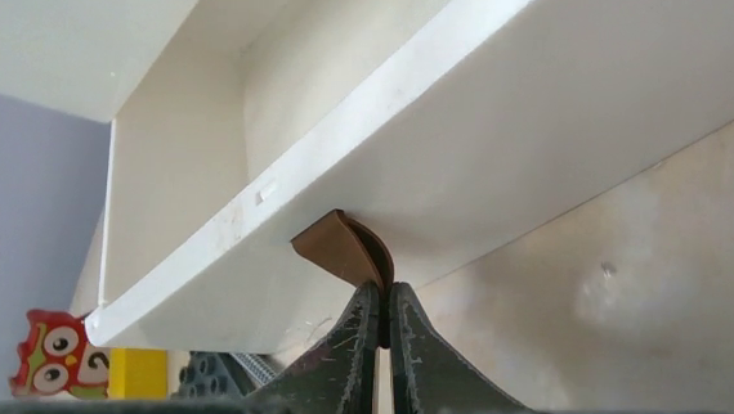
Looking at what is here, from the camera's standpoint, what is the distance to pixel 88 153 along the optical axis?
555 mm

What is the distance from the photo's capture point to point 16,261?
21.77 inches

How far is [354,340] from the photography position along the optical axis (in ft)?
0.334

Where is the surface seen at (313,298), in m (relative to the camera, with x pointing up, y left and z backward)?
(-0.031, 0.017, -0.186)

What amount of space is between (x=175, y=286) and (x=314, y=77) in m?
0.140

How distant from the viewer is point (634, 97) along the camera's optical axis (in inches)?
4.48

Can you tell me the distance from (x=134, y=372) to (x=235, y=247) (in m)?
0.228

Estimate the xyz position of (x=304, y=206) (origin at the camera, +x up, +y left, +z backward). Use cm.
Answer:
(0.0, 1.4, -13.1)

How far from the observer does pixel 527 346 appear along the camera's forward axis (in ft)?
0.516

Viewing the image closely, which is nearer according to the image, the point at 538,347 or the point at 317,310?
the point at 538,347

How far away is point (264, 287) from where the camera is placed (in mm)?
170

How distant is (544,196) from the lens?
0.476 ft

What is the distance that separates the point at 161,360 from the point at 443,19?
0.988 ft

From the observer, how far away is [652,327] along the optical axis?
13.1cm

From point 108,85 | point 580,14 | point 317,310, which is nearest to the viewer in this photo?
point 580,14

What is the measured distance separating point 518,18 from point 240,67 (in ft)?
0.868

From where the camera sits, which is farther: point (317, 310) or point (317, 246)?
point (317, 310)

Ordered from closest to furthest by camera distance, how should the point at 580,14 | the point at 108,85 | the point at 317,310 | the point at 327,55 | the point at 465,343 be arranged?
the point at 580,14, the point at 465,343, the point at 317,310, the point at 108,85, the point at 327,55

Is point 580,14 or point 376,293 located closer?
point 580,14

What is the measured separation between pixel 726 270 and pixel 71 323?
34.4 centimetres

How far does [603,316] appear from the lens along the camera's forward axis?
0.142 metres

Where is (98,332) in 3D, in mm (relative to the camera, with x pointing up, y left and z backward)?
(-44, 93, -199)

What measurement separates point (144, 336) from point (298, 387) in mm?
131
